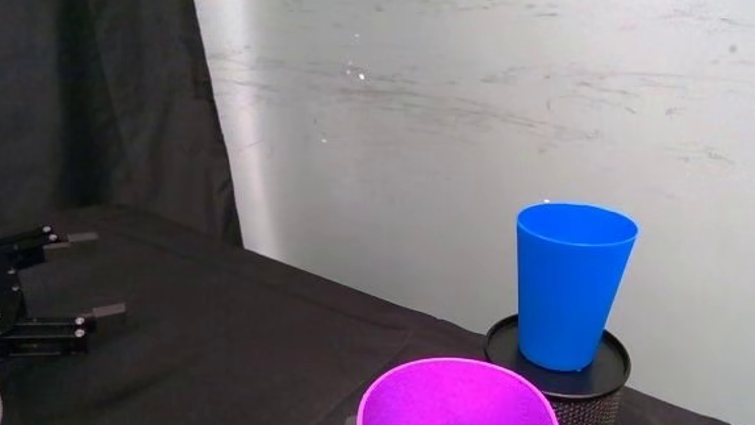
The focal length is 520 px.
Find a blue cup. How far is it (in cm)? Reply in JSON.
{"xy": [575, 245], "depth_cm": 24.8}
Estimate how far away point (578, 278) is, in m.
0.256
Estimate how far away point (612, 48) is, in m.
0.599
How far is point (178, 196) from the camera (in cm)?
90.3
